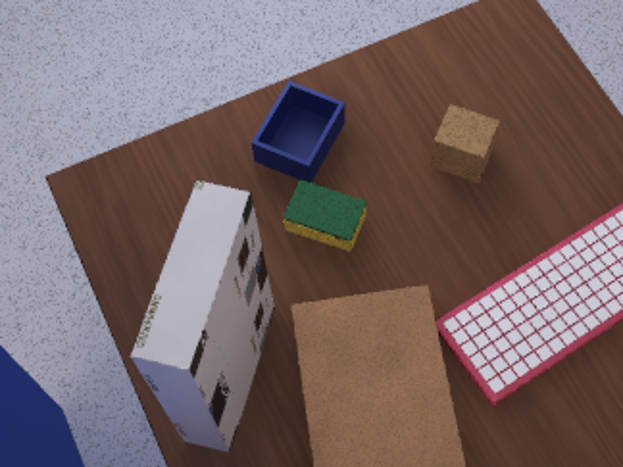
**Between the bin near 299,131 and the box near 377,400, what's the distance in feet? Leave out the unit.**
1.4

**Tell me: the box near 377,400 or the bin near 299,131, which is nearer the camera?**
box

**Tell me the distance from the viewpoint to the keyboard near 568,296. Answer in feet. Leave out the unit.**
4.0

**Checking: how far is the spot at pixel 508,298 from my camera right now in feet? Leave out the unit.**
4.0

